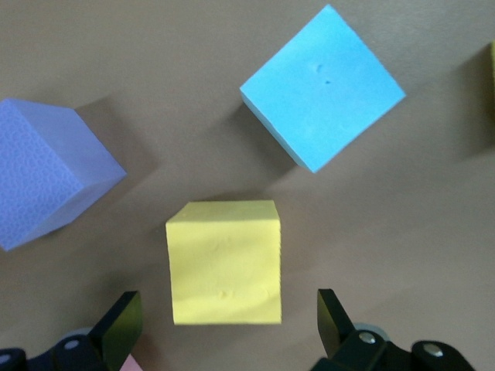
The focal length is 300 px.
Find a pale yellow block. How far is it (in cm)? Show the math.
Position in the image: (224, 243)
Endpoints: (170, 263), (279, 262)
Apparent span = sqrt((279 - 170)^2 + (263 - 262)^2) = 109 px
True span ≈ 6.0 cm
Depth = focal length * true span / apparent span = 300 * 6.0 / 109 = 16.5 cm
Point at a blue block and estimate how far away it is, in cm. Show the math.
Position in the image: (320, 92)
Endpoints: (283, 48), (357, 134)
Apparent span = sqrt((357 - 283)^2 + (134 - 48)^2) = 113 px
True span ≈ 5.8 cm
Depth = focal length * true span / apparent span = 300 * 5.8 / 113 = 15.4 cm
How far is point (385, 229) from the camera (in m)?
0.219
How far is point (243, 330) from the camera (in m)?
0.234
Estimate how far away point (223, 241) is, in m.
0.161
